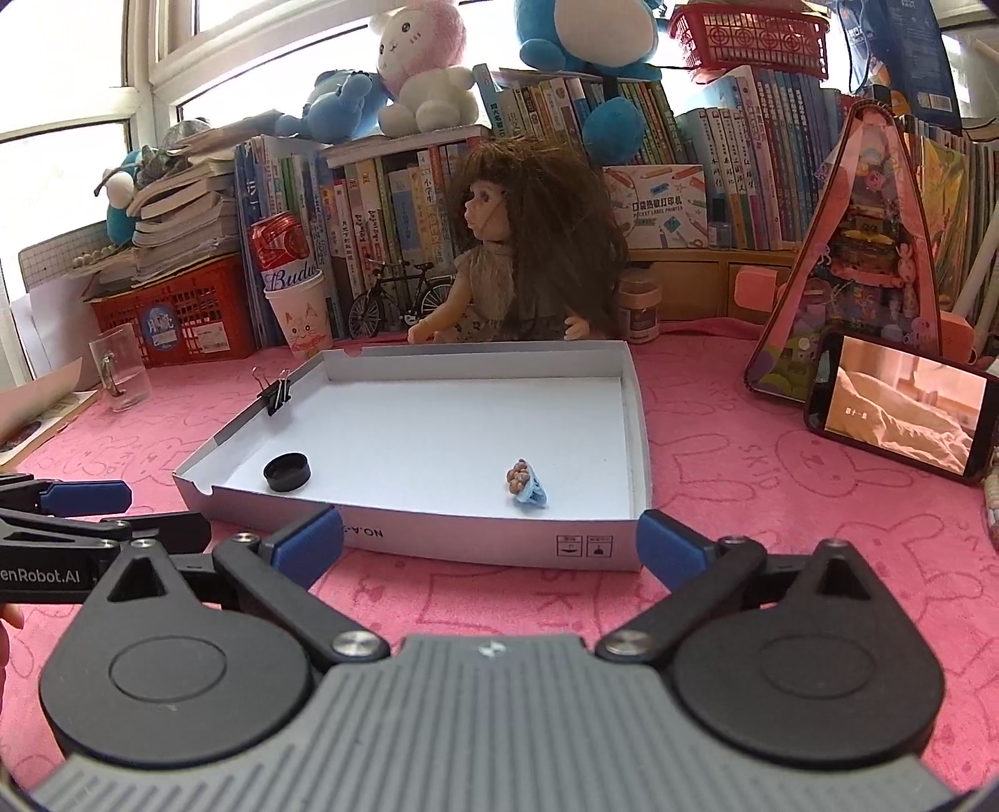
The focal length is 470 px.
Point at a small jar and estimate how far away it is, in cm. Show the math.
Pixel: (640, 294)
Edge pixels: (639, 268), (639, 343)
Apparent span = 343 − 268 = 75 px
Actual span ≈ 8.0 cm
Depth = focal length × actual span / apparent span = 470 × 8.0 / 75 = 50.1 cm
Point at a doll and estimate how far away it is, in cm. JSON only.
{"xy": [539, 238], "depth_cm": 40.1}
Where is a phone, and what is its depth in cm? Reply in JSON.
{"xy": [890, 415], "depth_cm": 24.7}
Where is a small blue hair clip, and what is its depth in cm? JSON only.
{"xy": [522, 480], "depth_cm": 27.3}
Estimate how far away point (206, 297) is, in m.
0.579
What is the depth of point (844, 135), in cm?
22.0
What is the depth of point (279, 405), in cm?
38.9
